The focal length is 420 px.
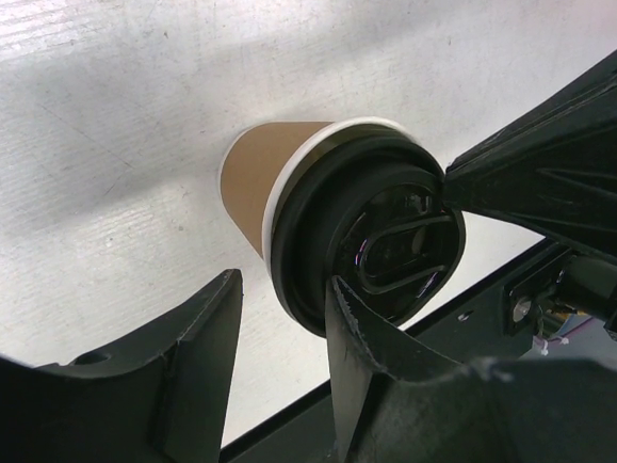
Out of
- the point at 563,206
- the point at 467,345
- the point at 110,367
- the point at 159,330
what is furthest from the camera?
the point at 467,345

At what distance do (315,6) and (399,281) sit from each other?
0.16 meters

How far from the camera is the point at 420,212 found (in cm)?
16.7

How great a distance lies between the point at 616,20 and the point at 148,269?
0.45 metres

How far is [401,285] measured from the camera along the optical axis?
0.17m

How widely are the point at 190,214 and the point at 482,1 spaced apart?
25.1cm

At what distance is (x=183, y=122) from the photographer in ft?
0.71

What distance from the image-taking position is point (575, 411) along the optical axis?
3.1 centimetres

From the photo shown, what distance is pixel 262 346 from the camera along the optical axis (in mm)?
295

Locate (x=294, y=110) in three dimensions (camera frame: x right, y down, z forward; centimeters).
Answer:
(-0.8, -7.2, 24.9)

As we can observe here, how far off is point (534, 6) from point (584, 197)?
10.48 inches

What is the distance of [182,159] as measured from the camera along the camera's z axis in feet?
0.73

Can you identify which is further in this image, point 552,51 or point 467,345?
point 467,345

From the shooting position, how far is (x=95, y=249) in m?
0.21

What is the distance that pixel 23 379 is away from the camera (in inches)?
1.50

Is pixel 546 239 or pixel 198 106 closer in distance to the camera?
pixel 198 106

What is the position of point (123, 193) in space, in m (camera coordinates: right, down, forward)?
(-0.096, -0.020, 0.213)

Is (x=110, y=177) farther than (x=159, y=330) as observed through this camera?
Yes

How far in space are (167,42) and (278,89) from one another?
0.212ft

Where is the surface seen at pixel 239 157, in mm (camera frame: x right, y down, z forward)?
(-35, -37, 212)

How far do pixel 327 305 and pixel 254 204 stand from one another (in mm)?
60

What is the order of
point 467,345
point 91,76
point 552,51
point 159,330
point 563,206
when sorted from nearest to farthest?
1. point 159,330
2. point 563,206
3. point 91,76
4. point 552,51
5. point 467,345

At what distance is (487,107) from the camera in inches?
13.18
